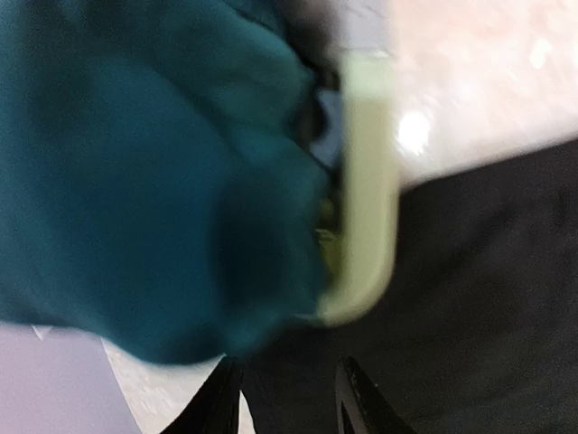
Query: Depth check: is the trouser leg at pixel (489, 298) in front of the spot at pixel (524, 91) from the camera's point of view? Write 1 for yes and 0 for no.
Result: 0
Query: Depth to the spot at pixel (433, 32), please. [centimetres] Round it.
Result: about 12cm
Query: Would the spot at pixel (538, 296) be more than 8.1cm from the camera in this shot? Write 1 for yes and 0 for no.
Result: 1
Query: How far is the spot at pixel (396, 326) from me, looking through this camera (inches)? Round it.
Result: about 6in
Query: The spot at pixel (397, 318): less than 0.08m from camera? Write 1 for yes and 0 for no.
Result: 0
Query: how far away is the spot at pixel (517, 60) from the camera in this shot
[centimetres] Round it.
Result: about 11cm
